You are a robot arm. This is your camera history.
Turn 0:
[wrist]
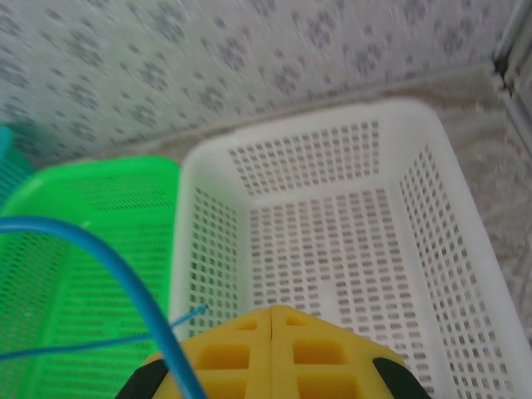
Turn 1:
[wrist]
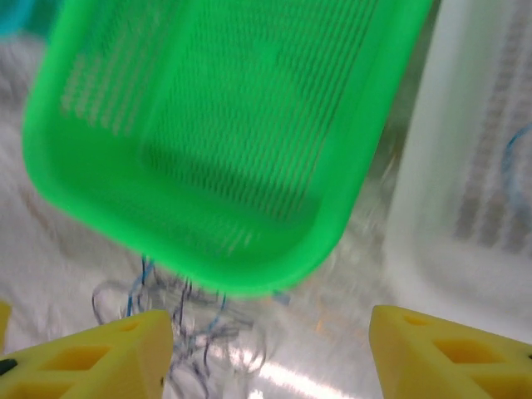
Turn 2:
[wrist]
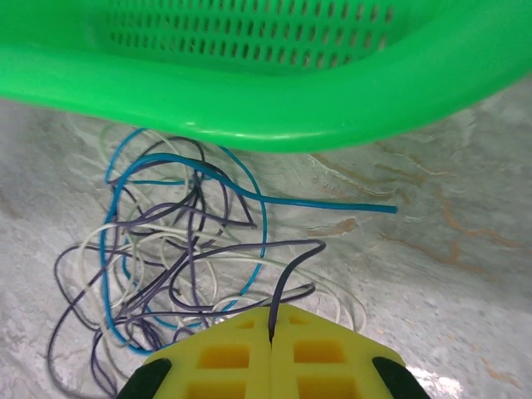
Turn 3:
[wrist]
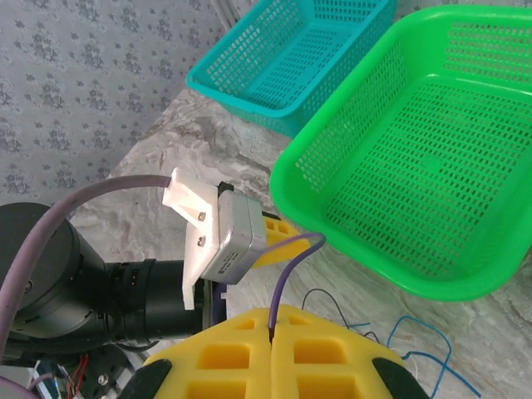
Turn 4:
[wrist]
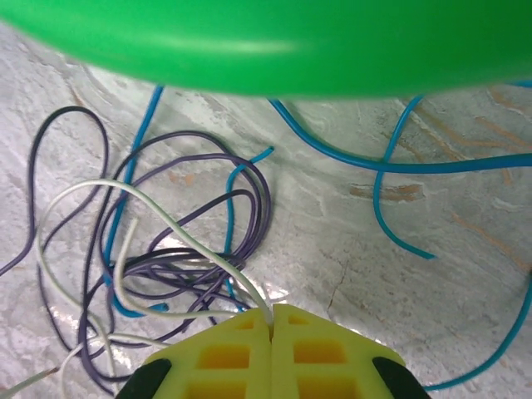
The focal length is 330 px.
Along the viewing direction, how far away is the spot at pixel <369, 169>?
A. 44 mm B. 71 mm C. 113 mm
C

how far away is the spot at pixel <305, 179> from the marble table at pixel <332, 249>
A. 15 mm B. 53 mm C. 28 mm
C

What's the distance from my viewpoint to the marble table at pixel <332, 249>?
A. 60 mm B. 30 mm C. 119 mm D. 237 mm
C

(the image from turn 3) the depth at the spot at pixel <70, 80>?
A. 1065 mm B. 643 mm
B

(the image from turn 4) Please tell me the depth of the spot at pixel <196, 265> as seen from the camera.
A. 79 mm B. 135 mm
B

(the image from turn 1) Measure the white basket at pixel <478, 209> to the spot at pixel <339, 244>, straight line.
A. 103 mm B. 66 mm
A

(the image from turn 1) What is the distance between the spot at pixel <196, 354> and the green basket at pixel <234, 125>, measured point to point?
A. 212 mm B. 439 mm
A

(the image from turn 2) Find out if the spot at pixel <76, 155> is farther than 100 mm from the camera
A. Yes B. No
A

